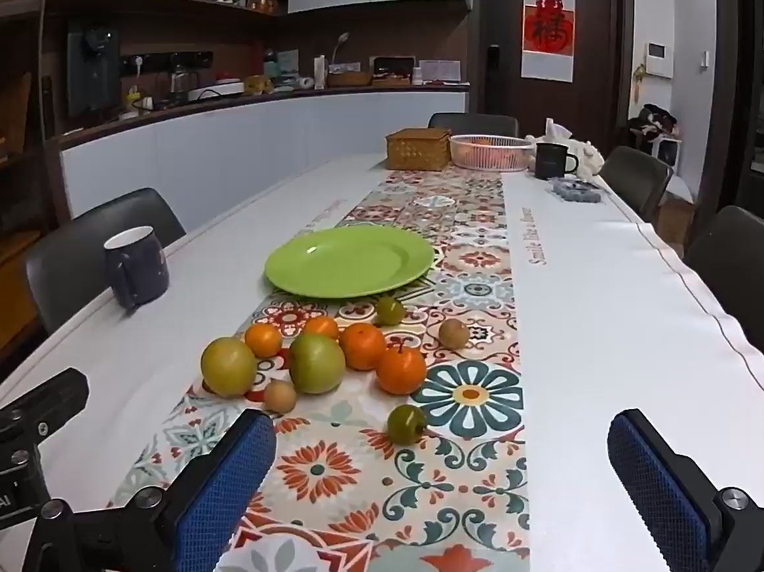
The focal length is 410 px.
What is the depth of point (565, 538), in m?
0.205
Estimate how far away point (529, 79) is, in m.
2.266
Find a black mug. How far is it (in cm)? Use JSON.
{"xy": [135, 264], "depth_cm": 40.5}
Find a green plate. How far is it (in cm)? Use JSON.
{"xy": [350, 262], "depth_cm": 53.4}
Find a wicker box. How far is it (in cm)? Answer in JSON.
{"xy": [412, 149], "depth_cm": 106.2}
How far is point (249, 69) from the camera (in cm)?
201.6
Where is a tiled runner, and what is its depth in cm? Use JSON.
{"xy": [372, 566], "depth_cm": 18.9}
